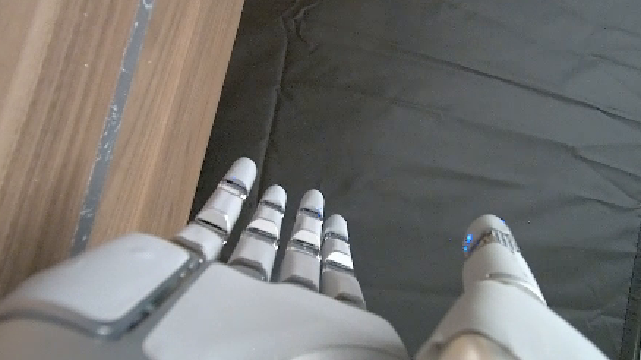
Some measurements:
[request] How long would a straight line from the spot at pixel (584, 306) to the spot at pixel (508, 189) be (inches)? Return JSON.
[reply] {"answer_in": 10.3}
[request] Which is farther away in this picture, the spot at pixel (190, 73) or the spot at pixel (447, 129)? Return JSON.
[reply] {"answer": "spot at pixel (447, 129)"}
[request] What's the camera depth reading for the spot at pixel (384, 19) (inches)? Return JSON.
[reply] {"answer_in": 22.8}
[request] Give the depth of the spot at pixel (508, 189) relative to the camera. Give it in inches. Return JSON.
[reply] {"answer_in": 22.7}
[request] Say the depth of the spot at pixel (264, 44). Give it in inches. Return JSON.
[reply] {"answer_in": 21.5}
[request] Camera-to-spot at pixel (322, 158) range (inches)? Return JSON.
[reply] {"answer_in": 20.9}
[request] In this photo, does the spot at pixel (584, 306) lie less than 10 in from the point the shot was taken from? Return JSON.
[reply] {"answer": false}
